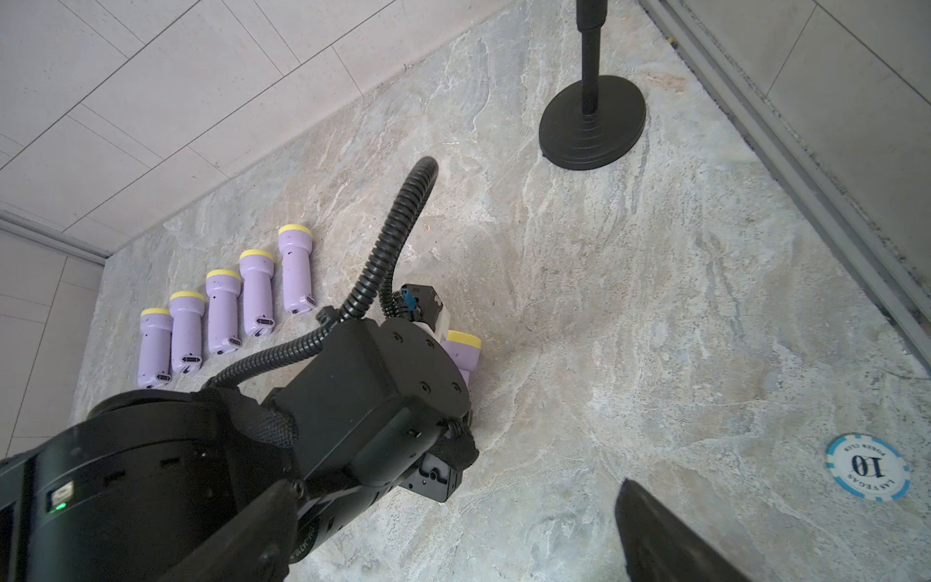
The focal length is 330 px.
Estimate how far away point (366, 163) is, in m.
0.52
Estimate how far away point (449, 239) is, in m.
0.42
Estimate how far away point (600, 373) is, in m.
0.31
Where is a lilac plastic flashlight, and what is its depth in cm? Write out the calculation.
Location: (257, 263)
Edge pixels: (256, 249), (257, 336)
Size in the image = √((257 − 256)² + (336 − 249)²) = 87 px
Actual size ≈ 12.2 cm
Distance from the camera = focal length × actual size ÷ size in the image = 330 × 12.2 ÷ 87 = 46.3 cm
